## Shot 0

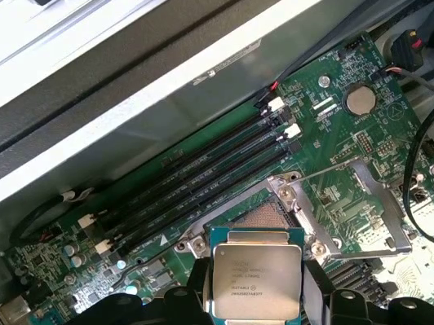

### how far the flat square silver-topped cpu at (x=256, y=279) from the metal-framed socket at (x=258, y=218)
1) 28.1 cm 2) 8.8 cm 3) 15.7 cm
2) 8.8 cm

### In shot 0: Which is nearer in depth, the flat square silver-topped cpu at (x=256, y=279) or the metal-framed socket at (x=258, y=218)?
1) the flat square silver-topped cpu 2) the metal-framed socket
1) the flat square silver-topped cpu

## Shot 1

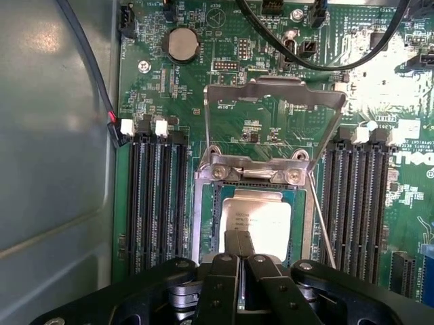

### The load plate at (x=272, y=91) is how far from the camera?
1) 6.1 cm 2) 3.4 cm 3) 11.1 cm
3) 11.1 cm

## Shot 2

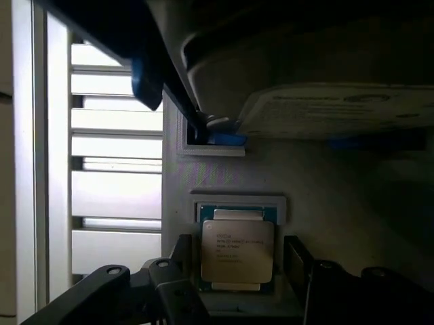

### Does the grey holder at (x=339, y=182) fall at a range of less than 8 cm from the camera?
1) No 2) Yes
1) No

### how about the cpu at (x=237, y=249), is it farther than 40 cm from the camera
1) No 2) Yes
1) No

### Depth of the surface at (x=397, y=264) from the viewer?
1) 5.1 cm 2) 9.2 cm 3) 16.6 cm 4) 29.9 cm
3) 16.6 cm

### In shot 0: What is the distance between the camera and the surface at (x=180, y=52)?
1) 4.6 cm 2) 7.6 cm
2) 7.6 cm

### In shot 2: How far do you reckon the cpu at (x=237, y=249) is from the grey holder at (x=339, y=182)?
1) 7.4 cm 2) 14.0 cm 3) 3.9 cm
1) 7.4 cm

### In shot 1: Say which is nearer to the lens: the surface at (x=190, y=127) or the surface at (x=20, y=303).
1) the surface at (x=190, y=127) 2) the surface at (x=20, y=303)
2) the surface at (x=20, y=303)

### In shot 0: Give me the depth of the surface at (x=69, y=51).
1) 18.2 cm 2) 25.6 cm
2) 25.6 cm

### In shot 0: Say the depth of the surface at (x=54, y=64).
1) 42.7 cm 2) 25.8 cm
2) 25.8 cm

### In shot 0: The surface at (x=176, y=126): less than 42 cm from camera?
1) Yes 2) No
1) Yes

